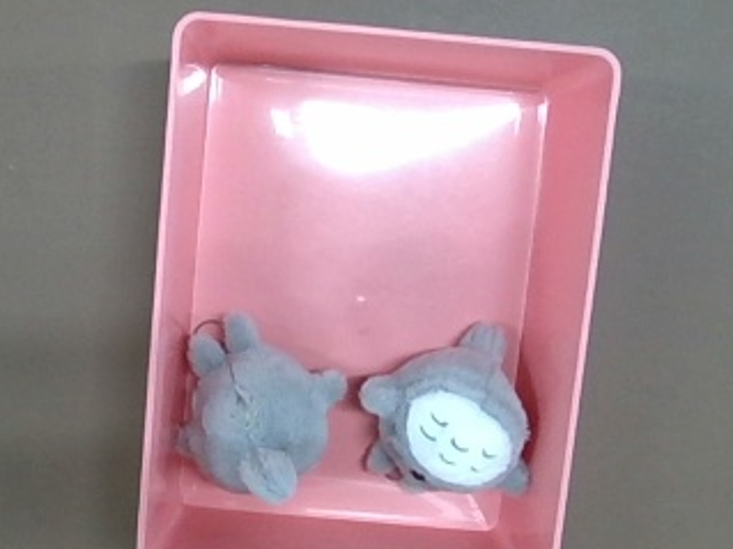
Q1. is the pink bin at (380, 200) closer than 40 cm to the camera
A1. no

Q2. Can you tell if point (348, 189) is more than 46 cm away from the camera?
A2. yes

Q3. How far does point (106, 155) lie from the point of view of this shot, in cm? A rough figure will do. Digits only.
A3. 57

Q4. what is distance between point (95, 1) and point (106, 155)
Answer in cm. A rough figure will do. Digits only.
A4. 10

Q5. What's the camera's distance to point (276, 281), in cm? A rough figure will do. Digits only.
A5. 58

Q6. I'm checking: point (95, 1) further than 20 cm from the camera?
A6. yes

